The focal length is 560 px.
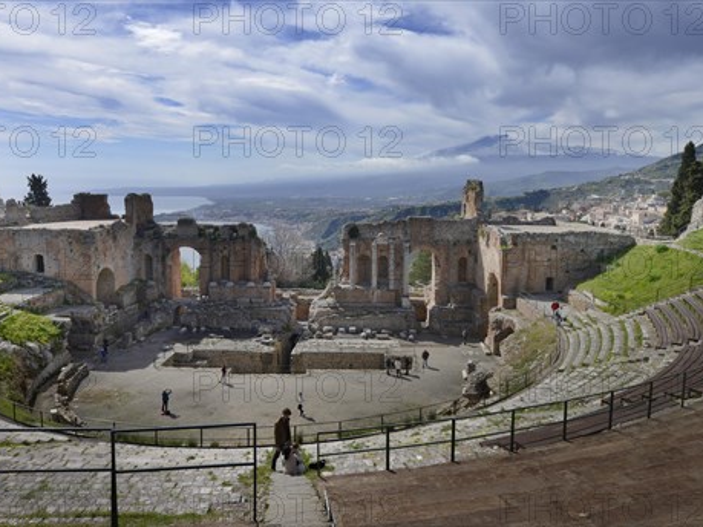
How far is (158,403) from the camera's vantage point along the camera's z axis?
66.9ft

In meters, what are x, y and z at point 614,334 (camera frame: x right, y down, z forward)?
(9.68, 2.62, 20.88)

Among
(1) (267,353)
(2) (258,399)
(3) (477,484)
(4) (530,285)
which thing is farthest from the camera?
(4) (530,285)

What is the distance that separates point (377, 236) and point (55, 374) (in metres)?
18.7

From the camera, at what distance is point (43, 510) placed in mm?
8958

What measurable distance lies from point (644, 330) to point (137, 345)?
22649 millimetres

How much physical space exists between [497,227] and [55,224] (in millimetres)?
25814

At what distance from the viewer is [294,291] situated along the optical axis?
38.6 meters

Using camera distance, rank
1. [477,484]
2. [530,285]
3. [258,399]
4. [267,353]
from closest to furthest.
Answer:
[477,484], [258,399], [267,353], [530,285]

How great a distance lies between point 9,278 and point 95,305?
422 centimetres

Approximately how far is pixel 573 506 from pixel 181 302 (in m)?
28.8

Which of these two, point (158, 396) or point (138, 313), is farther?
point (138, 313)

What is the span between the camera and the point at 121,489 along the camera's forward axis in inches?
395

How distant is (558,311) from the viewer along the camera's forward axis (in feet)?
84.7

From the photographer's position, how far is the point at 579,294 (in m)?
27.1

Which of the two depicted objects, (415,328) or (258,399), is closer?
(258,399)

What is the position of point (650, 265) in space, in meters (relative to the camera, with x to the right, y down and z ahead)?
(13.77, 0.11, 26.23)

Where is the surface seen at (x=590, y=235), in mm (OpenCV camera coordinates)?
(12967, -1535, 30823)

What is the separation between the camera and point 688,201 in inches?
1574

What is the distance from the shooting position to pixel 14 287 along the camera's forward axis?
2761 centimetres

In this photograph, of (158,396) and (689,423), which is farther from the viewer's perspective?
(158,396)

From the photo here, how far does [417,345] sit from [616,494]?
21.8 meters

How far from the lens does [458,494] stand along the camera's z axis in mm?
8141
